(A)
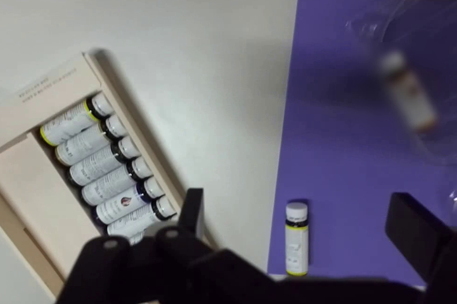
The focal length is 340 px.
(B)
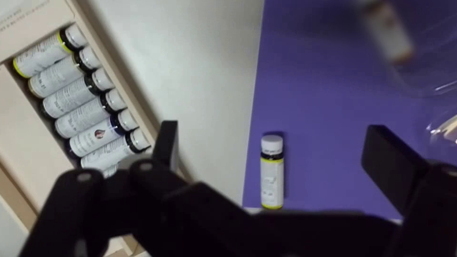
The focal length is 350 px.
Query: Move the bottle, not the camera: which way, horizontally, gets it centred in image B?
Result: Right.
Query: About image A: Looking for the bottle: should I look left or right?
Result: Left.
